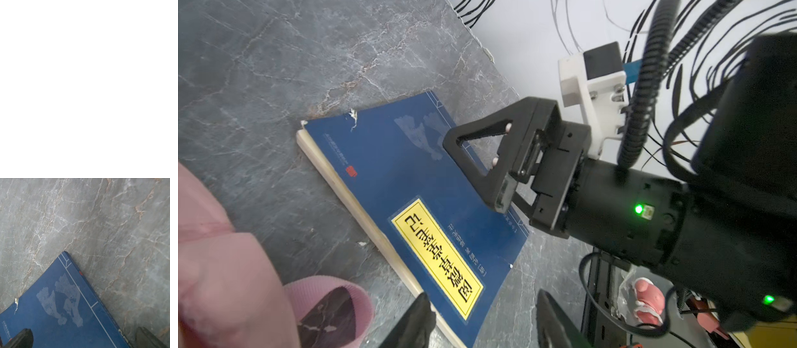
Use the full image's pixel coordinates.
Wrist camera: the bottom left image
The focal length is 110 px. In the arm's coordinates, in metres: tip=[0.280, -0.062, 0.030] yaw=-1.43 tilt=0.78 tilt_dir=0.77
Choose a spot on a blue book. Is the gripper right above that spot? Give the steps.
Blue book: pixel (48, 312)
Going straight down, the gripper lands at: (90, 327)
Gap right in the picture ≈ -0.052 m
Gap up in the picture ≈ 0.009 m
Picture right, in the arm's axes = (cos(yaw), sin(yaw)) = (cos(-1.43), sin(-1.43)) = (0.140, -0.990)
Picture up, in the arm's axes = (-sin(yaw), cos(yaw)) = (0.990, 0.140)
Move = gap right × picture right + gap up × picture up = -0.052 × (0.140, -0.990) + 0.009 × (0.990, 0.140) = (0.002, 0.053) m
New position = tip + move = (0.280, -0.062) + (0.002, 0.053) = (0.282, -0.009) m
Distance to move = √(0.002² + 0.053²) = 0.053 m
Lined up (within 0.02 m)? 0.053 ≥ 0.02, so no
